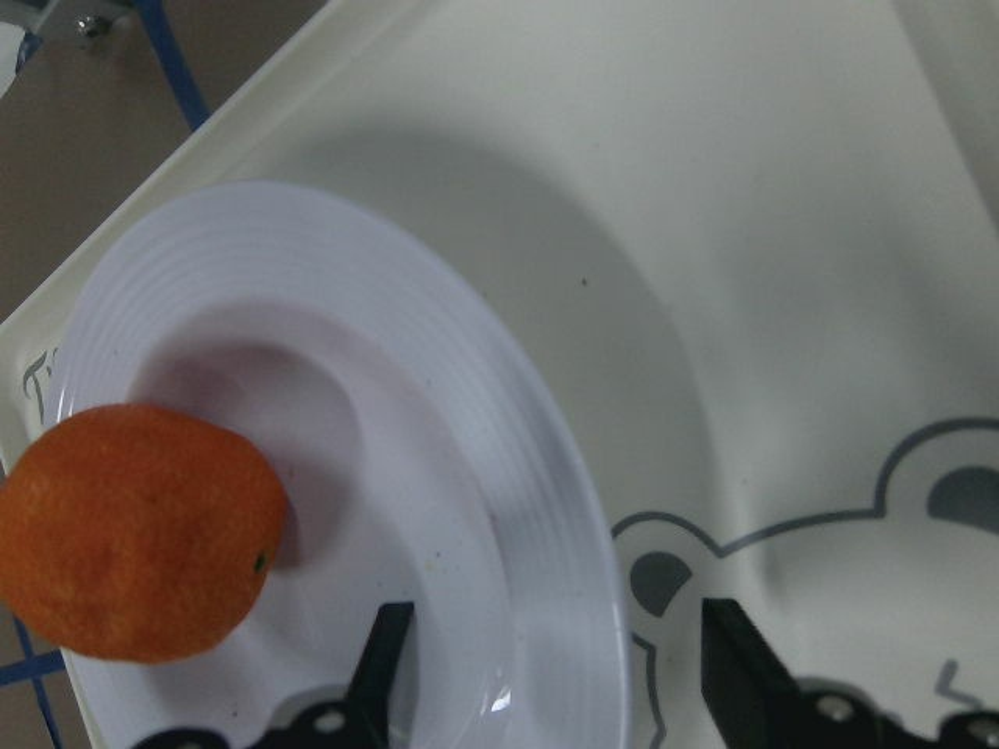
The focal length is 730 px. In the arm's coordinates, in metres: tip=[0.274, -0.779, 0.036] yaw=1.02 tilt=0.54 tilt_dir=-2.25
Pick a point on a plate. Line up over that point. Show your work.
Plate: pixel (269, 311)
Where the gripper would land: (588, 610)
Offset right in the picture ≈ -0.089 m
Offset up in the picture ≈ 0.074 m
Picture right, in the arm's axes = (cos(yaw), sin(yaw)) = (cos(1.02), sin(1.02)) = (0.523, 0.852)
Picture up, in the arm's axes = (-sin(yaw), cos(yaw)) = (-0.852, 0.523)
Move = offset right × picture right + offset up × picture up = -0.089 × (0.523, 0.852) + 0.074 × (-0.852, 0.523) = (-0.110, -0.037) m
New position = tip + move = (0.274, -0.779) + (-0.110, -0.037) = (0.164, -0.816) m
Distance to move = √((-0.110)² + (-0.037)²) = 0.116 m
Lined up to begin with (within 0.02 m)? 0.116 ≥ 0.02, so no
